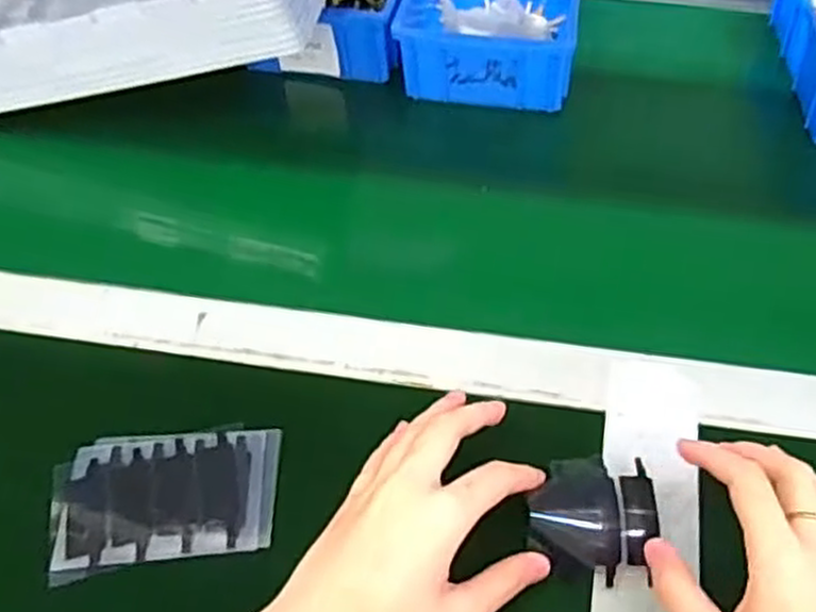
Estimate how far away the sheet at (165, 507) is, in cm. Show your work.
Endpoints: (50, 518), (278, 478)
Actual size ≈ 11.5 cm
Apparent size = sqrt((278 - 50)^2 + (518 - 478)^2) = 231 px
Focal length ≈ 810 px
Depth = focal length * actual size / apparent size = 810 * 11.5 / 231 = 40.3 cm
